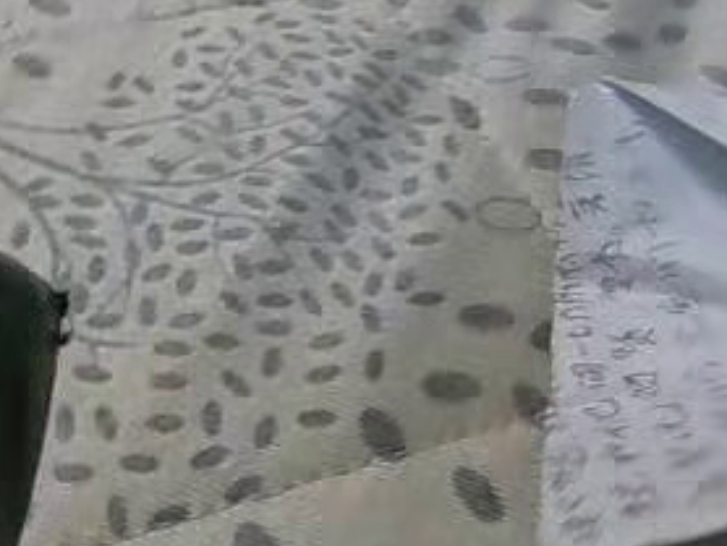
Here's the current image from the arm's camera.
From the lens, point x=79, y=369 is about 15.0 cm away.
Taking depth into account, point x=186, y=58 and point x=79, y=369 are 7.2 cm apart.
The z-distance from the camera to point x=281, y=484 is 14.2 cm.
